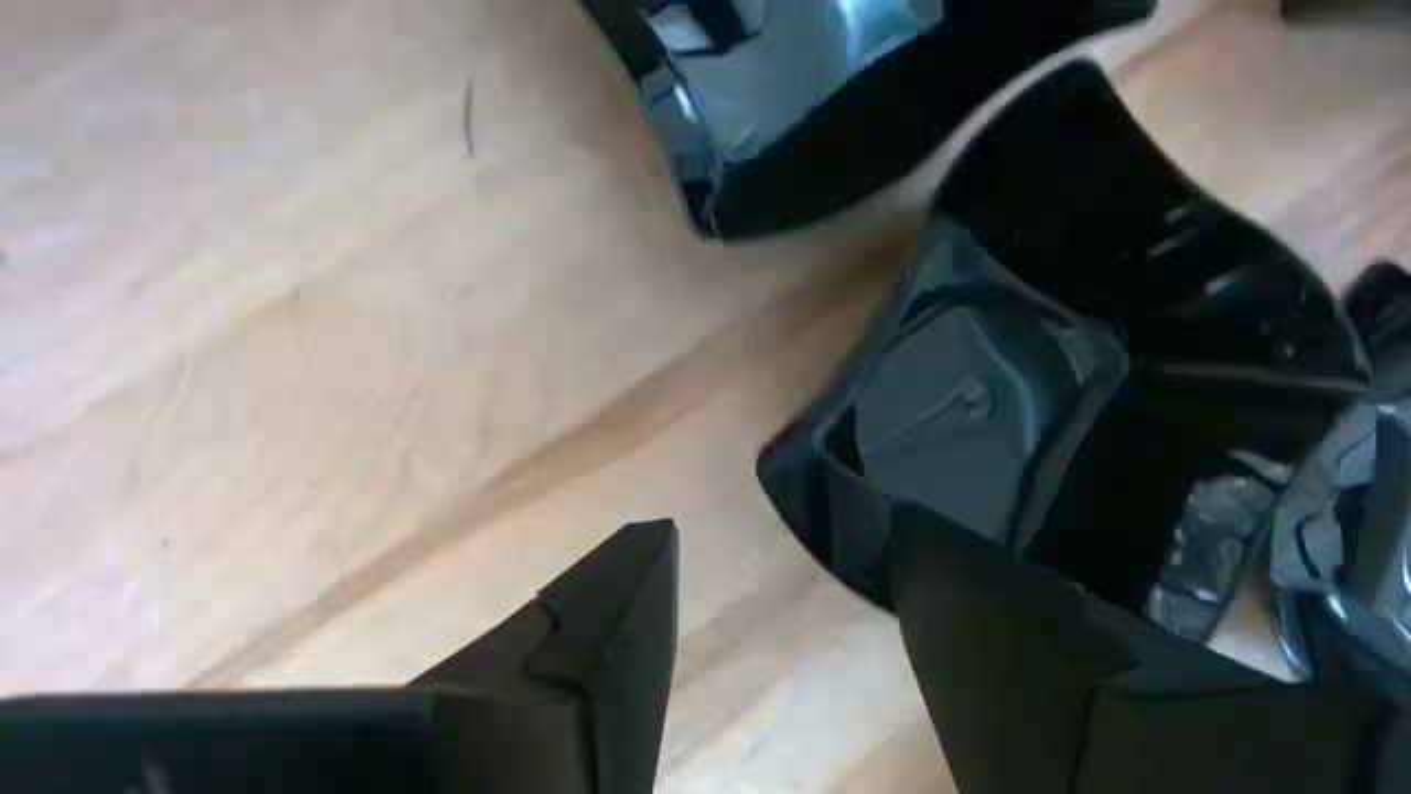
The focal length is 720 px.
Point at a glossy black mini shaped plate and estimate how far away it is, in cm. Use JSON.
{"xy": [1090, 393], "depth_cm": 13.5}
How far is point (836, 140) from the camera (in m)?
0.12
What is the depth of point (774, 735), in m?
0.15
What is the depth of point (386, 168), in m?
0.12
